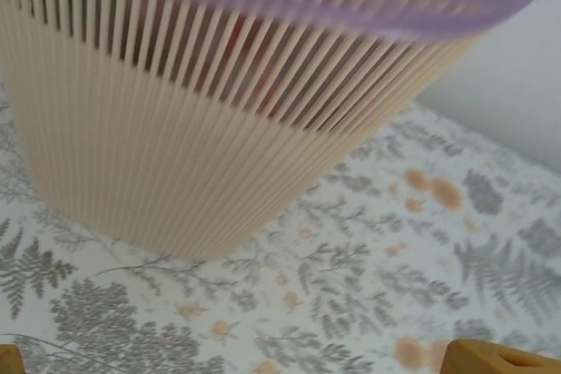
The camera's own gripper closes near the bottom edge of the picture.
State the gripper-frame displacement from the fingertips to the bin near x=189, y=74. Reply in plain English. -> About 1.6 cm to the left, 4.3 cm up and 10.7 cm forward.
